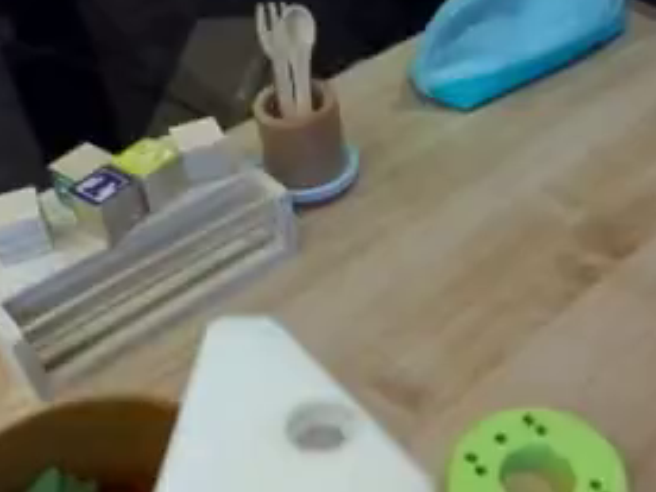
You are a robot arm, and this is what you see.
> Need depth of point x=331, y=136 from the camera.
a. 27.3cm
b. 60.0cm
b
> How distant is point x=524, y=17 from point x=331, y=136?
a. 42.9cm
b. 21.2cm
b
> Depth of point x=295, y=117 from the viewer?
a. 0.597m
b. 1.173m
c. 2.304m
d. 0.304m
a
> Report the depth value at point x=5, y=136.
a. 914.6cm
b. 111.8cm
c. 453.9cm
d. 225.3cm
d
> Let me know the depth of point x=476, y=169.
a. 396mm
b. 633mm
b
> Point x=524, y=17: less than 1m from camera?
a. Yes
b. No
a
